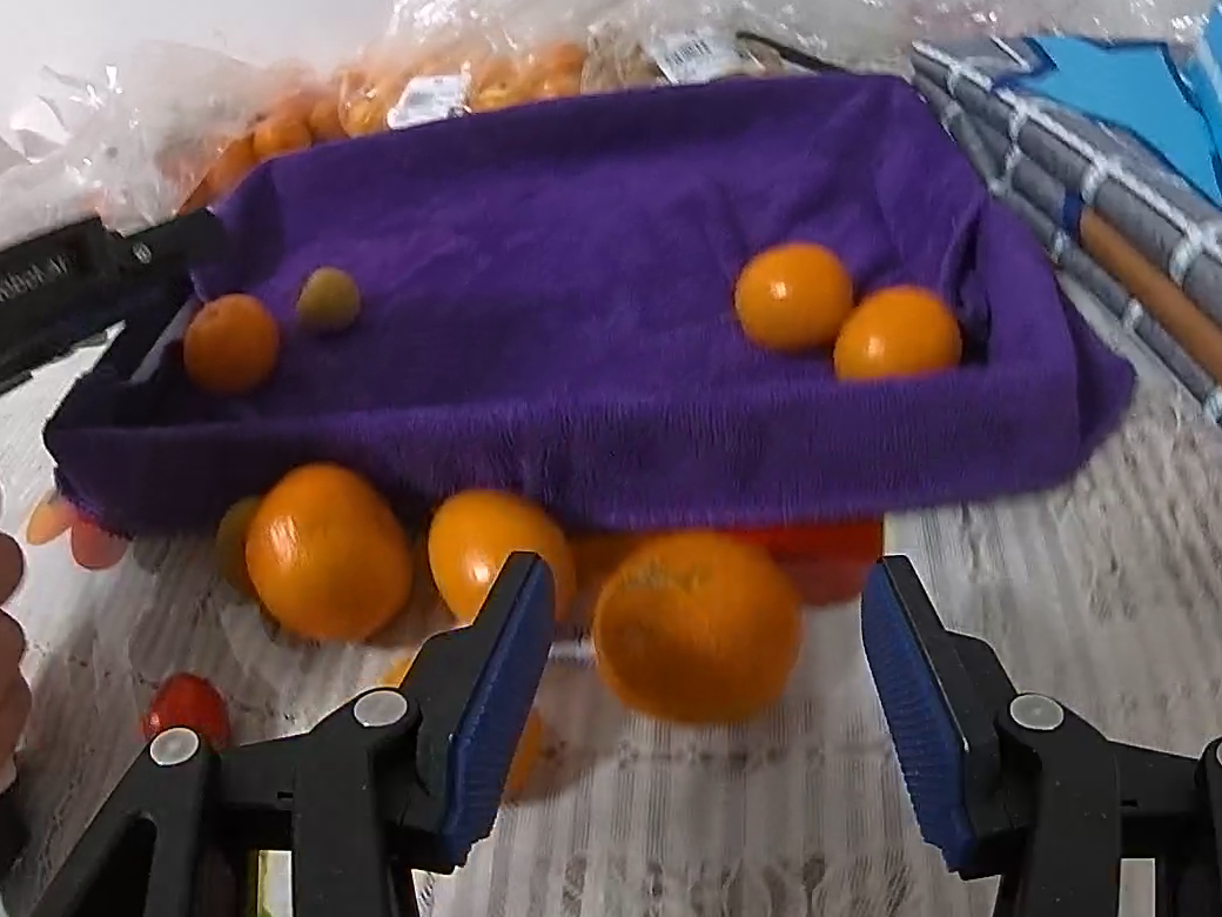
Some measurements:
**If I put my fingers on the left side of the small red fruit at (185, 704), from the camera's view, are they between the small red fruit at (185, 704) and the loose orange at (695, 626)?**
No

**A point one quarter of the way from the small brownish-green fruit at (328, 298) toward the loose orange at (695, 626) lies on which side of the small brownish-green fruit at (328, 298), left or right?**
Right

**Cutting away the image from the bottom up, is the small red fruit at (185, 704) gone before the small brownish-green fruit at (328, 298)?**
Yes

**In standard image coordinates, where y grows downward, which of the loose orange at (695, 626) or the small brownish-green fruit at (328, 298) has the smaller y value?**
The small brownish-green fruit

